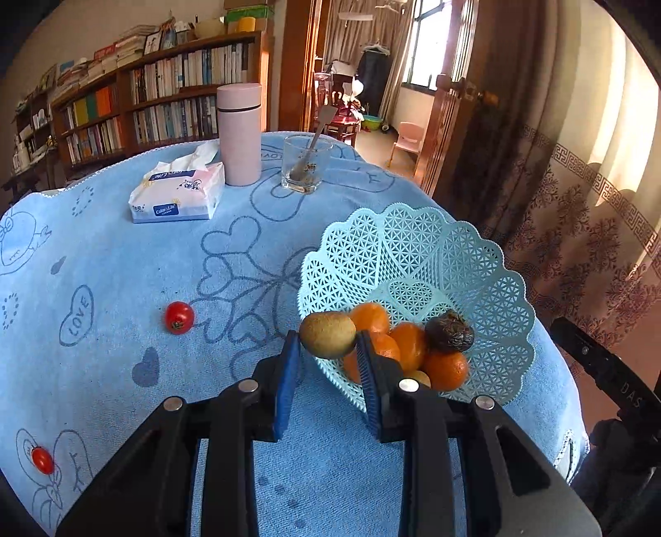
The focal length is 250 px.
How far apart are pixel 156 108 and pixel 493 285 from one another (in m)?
1.539

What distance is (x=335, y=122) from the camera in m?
2.442

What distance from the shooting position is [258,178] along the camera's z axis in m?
0.380

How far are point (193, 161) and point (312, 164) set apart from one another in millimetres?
168

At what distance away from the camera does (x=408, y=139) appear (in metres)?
2.519

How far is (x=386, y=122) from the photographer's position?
383.0 centimetres

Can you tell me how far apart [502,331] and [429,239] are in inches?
4.93

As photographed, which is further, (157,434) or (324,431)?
(324,431)

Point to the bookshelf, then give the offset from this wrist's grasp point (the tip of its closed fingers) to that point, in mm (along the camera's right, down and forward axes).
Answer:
(165, 95), offset (-829, -934, 724)

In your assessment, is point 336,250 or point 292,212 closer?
point 336,250

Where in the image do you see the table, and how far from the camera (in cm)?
[123,256], 23.8 cm

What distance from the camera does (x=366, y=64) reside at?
324.1cm

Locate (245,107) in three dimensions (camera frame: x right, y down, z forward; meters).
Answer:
(-0.110, -0.220, 0.274)

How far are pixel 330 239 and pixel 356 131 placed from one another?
3.116 meters

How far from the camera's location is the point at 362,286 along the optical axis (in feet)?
0.812

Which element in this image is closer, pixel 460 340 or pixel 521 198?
pixel 460 340

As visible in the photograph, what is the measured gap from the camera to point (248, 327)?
0.694 ft

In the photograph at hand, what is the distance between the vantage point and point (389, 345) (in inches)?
6.30

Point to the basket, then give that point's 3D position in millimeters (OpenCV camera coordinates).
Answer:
(413, 247), at (92, -27, 264)

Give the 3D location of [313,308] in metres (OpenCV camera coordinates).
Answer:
(-0.011, 0.028, 0.193)
